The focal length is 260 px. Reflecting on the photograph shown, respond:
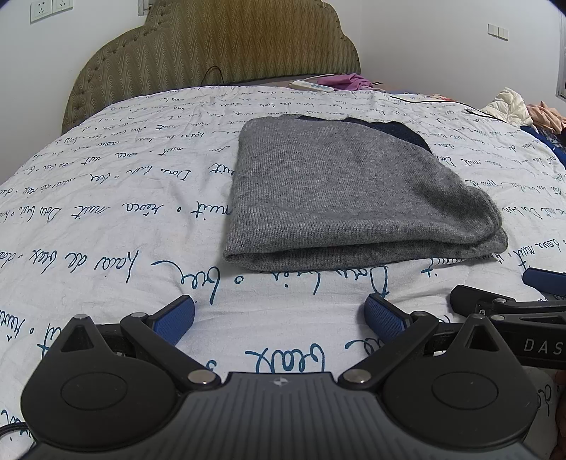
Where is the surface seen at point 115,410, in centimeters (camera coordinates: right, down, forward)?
(-3.6, 3.9, 3.9)

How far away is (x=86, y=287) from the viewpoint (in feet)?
0.417

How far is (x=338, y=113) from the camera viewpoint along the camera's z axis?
44.9cm

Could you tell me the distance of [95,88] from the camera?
0.640 meters

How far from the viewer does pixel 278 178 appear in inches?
6.63

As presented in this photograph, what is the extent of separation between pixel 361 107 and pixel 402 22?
195.3 centimetres

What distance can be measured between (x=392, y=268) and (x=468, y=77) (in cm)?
220.4

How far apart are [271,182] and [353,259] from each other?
0.229 feet

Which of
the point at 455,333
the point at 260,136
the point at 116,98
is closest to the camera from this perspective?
the point at 455,333

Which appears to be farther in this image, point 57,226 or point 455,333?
point 57,226

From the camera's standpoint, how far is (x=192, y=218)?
182mm

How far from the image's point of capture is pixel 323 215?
0.462ft

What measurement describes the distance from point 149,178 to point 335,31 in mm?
1941

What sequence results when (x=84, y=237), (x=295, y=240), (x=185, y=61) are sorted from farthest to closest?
(x=185, y=61)
(x=84, y=237)
(x=295, y=240)

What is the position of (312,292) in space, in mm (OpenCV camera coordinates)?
(16, 31, 132)

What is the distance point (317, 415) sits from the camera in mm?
46

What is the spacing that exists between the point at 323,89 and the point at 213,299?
92.5 cm

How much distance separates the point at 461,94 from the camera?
1.486m

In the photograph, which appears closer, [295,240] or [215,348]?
[215,348]

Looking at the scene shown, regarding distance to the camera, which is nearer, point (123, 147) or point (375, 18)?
point (123, 147)

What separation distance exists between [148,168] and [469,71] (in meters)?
2.245

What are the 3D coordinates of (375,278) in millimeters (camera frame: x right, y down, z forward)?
(53, 26, 139)

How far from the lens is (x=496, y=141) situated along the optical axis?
1.409 ft
